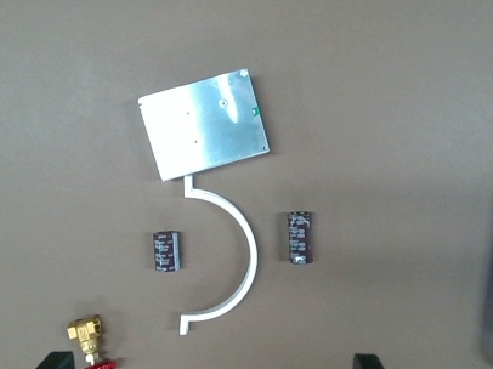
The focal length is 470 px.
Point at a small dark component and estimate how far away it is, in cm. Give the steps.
Position in the image: (164, 239)
Edges: (166, 232), (167, 271)
Size in pixels = sqrt((167 - 166)^2 + (271 - 232)^2) = 39 px
Real size ≈ 4.7 cm
Depth = focal length * real size / size in pixels = 470 * 4.7 / 39 = 56.6 cm
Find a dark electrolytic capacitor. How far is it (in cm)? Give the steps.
Position in the image: (300, 221)
Edges: (299, 211), (301, 263)
Size in pixels = sqrt((301 - 299)^2 + (263 - 211)^2) = 52 px
Real size ≈ 6.4 cm
Depth = focal length * real size / size in pixels = 470 * 6.4 / 52 = 57.8 cm
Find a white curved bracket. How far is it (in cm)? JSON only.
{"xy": [192, 193], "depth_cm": 56.6}
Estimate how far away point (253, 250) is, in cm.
57.4
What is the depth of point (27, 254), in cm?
59.2
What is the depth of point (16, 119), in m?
0.574
